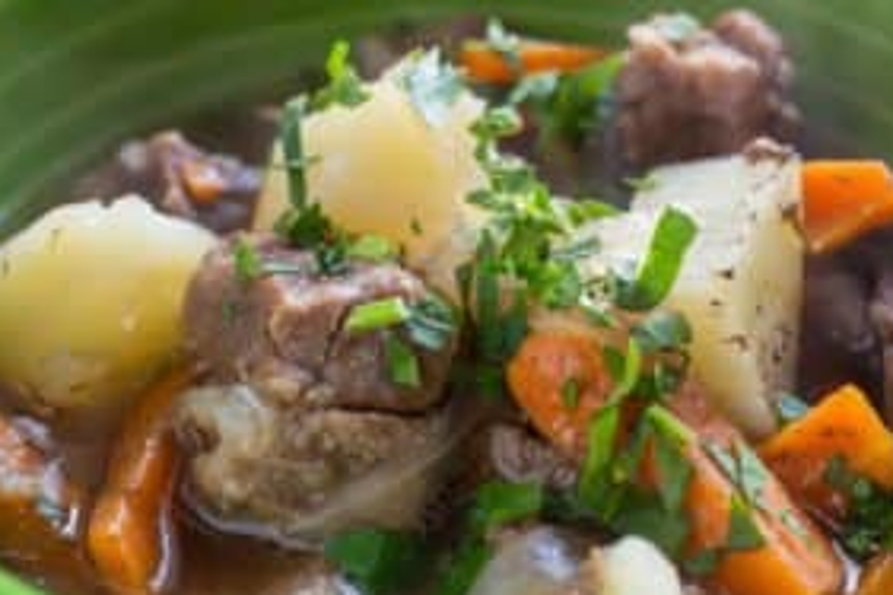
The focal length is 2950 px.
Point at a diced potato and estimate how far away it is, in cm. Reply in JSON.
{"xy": [729, 272], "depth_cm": 35.2}
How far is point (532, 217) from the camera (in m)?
0.346
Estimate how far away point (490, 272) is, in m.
0.344
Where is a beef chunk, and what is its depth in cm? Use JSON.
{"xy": [309, 462], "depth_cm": 34.5}
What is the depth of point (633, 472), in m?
0.336
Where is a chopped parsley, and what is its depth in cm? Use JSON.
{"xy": [659, 262], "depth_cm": 34.5}
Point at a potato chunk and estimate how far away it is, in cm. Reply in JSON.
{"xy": [74, 303], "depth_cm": 36.2}
